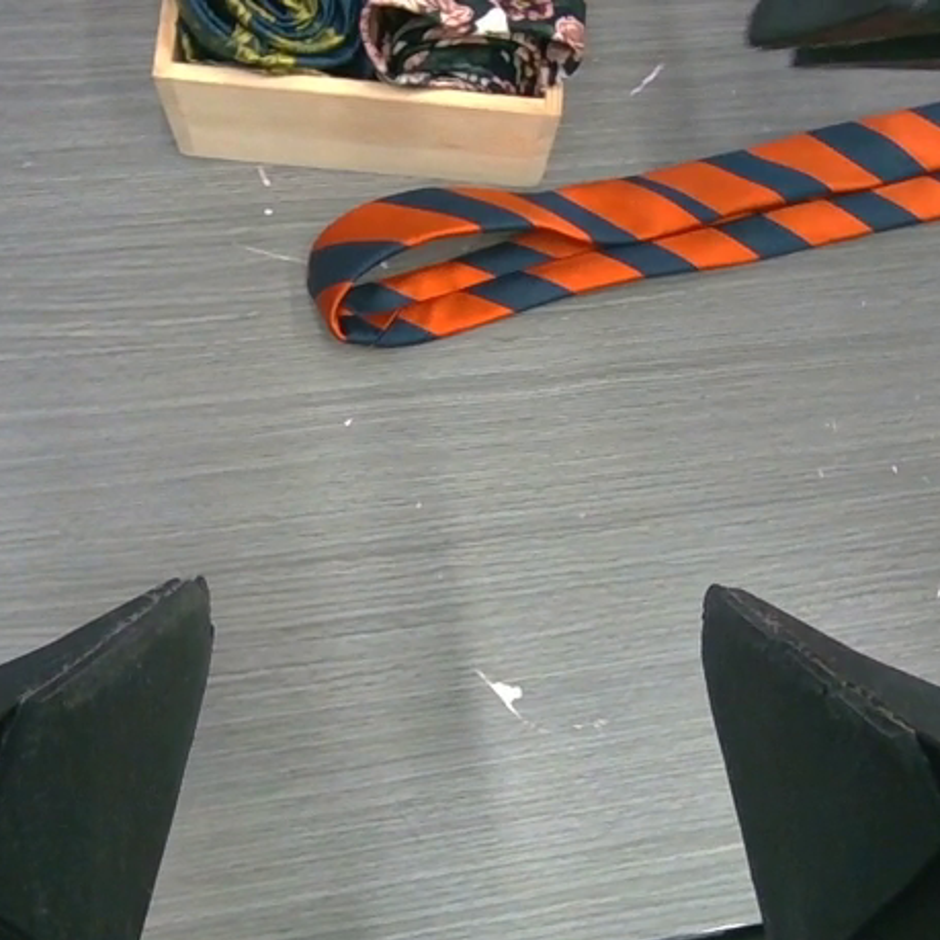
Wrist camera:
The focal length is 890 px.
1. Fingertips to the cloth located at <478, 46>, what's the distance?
Approx. 26.0 cm.
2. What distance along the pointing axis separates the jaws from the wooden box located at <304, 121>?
Approx. 26.4 cm.
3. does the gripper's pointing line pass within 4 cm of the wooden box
No.
